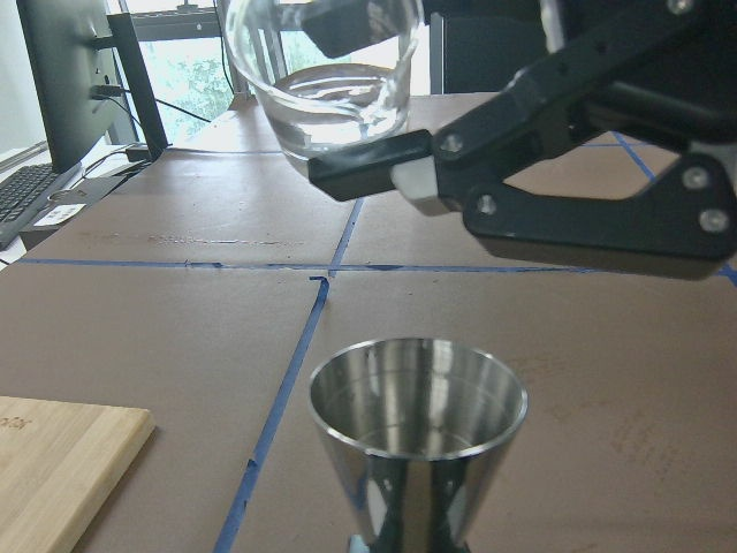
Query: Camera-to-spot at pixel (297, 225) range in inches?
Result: 27 in
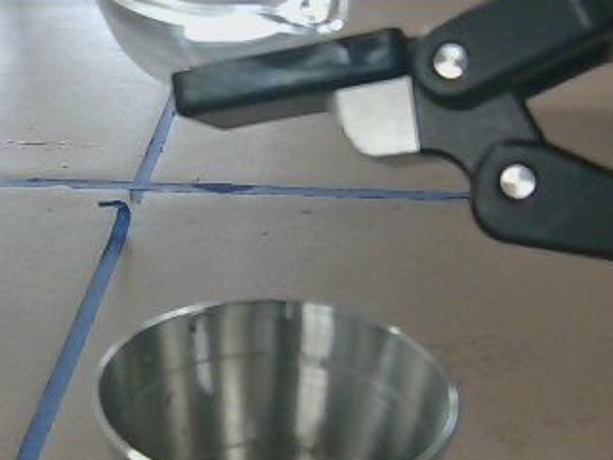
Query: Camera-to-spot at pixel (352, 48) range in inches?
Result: 5 in
